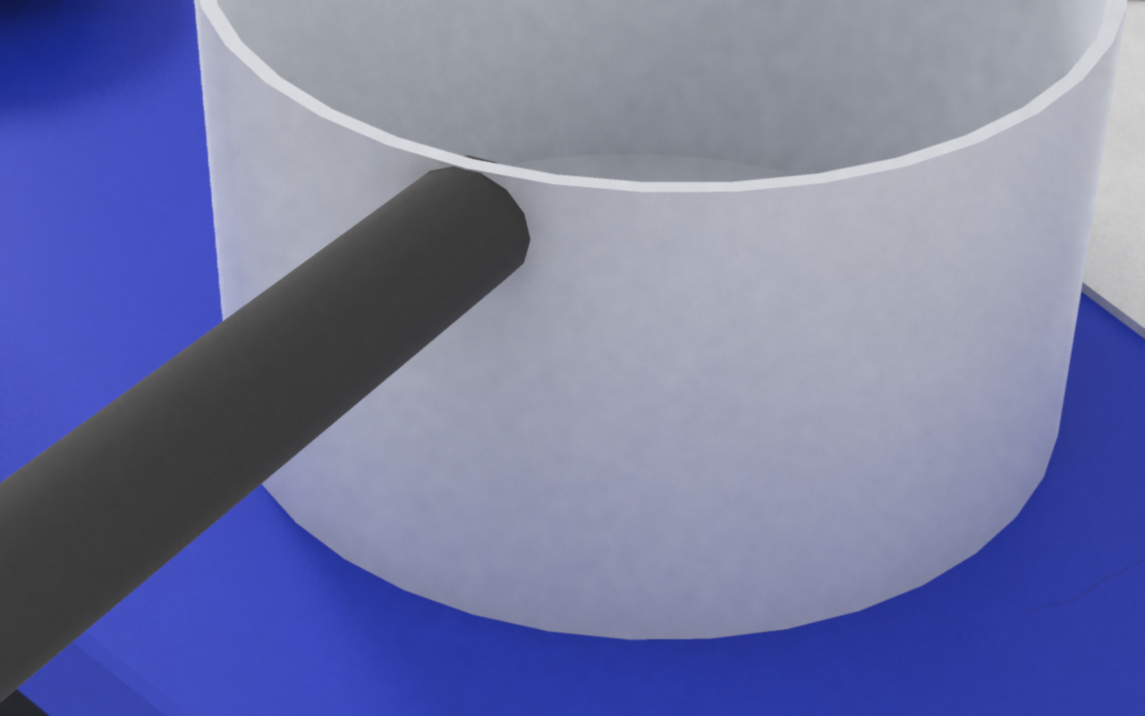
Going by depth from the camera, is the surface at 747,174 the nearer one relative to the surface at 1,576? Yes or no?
no

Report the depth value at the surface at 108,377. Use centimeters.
63.0 cm

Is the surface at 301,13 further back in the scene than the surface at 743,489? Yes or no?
yes

